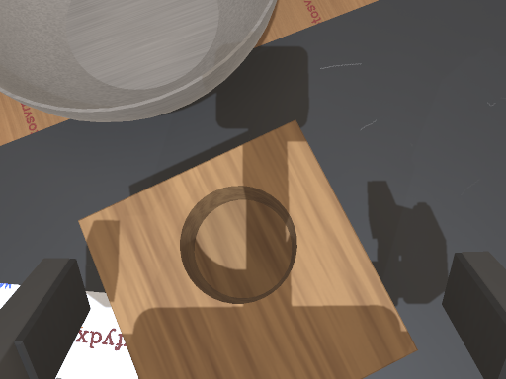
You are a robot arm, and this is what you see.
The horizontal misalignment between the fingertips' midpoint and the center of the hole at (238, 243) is 1.5 centimetres.
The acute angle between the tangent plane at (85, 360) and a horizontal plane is 0 degrees.
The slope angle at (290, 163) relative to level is 0 degrees.
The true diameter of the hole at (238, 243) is 4.1 centimetres.
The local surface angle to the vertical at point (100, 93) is 52 degrees.
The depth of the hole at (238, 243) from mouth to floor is 2.9 centimetres.
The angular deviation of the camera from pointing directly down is 12 degrees.
